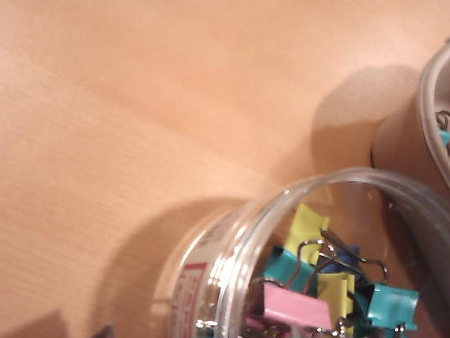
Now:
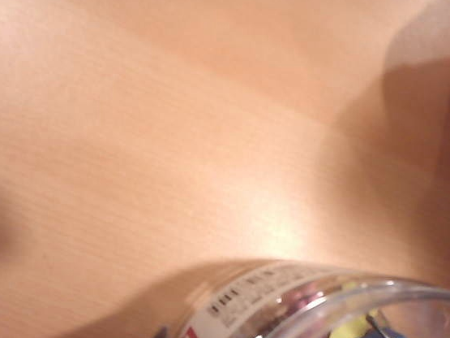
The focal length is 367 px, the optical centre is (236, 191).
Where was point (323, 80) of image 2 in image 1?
[260, 137]
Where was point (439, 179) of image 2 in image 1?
[360, 224]
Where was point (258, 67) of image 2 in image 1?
[204, 126]
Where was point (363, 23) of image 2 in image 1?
[294, 92]
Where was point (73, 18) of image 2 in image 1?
[37, 78]
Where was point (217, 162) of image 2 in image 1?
[166, 207]
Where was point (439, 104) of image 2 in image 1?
[358, 160]
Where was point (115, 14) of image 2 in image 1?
[76, 76]
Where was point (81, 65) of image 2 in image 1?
[42, 119]
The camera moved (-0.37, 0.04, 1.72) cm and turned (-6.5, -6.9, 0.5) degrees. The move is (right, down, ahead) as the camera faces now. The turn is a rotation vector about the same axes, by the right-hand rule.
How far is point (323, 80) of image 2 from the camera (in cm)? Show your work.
In image 1: (260, 137)
Lens distortion: small
Corrected for the turn = (260, 137) rotated by (6.5, 6.9, -0.5) degrees = (305, 92)
Parallax in x = 305 − 323 = -18 px
Pixels from centre = 305 − 236 = 69 px
Depth = (focal length × move right − pixels from centre × move ahead) / parallax = (367 × (-0.37) − 69 × 1.72) / (-18) = (-135.79 − 118.68) / (-18) = -254.47 / (-18) = 14.1 cm
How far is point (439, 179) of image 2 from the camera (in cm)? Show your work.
In image 1: (360, 224)
Lens distortion: small
Corrected for the turn = (360, 224) rotated by (6.5, 6.9, -0.5) degrees = (411, 181)
Parallax in x = 411 − 439 = -28 px
Pixels from centre = 411 − 236 = 175 px
Depth = (focal length × move right − pixels from centre × move ahead) / parallax = (367 × (-0.37) − 175 × 1.72) / (-28) = (-135.79 − 301) / (-28) = -436.79 / (-28) = 15.6 cm
